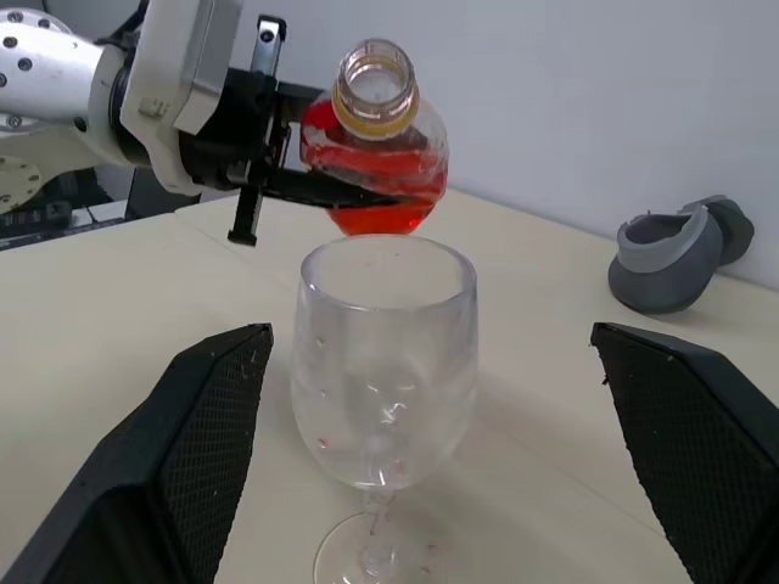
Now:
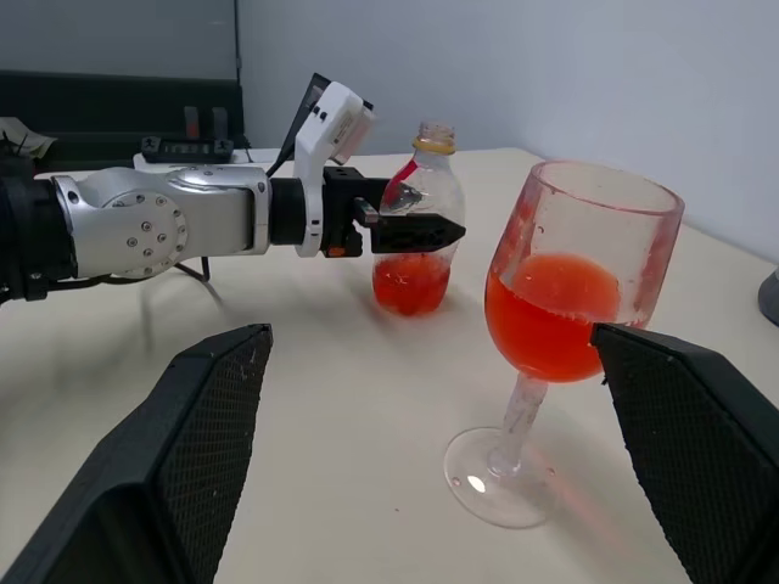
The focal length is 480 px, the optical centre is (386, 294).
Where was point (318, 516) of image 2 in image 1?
out of view
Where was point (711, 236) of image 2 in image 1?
[562, 224]
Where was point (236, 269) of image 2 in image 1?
[51, 383]
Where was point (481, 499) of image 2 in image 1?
out of view
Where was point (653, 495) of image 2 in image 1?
on the gripper
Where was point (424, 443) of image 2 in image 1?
[287, 560]
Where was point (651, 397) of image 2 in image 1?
on the gripper
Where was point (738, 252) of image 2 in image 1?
[587, 236]
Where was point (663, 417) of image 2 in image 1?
on the gripper
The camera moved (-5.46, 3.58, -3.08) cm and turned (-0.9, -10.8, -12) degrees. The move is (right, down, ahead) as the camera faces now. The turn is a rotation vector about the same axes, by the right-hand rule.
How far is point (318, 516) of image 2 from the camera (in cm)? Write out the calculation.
Match in image 1: out of view, so can't triangulate
Depth: about 24.1 cm
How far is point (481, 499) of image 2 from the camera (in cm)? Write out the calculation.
Match in image 1: out of view, so can't triangulate
Depth: about 25.9 cm
